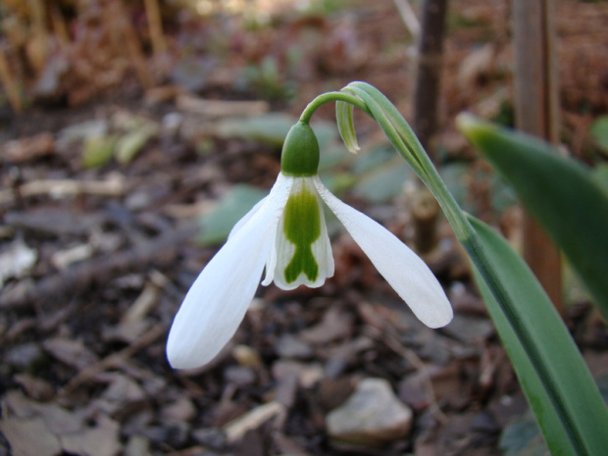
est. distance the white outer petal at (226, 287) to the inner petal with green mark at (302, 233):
0.017m
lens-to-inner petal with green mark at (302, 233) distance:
0.127m
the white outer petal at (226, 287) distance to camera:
0.115m
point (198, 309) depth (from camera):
0.113m
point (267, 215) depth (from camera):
0.121m
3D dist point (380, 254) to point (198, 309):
0.026m
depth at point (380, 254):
0.117m
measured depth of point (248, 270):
0.117m
